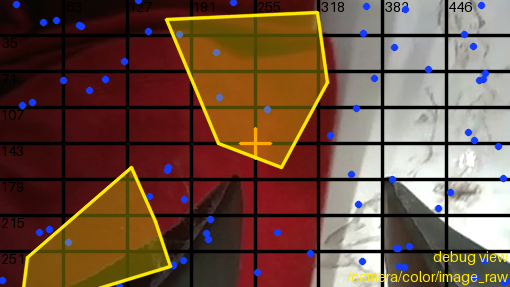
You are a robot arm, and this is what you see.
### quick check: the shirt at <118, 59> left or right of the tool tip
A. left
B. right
A. left

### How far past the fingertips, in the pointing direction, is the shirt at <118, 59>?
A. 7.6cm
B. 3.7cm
B. 3.7cm

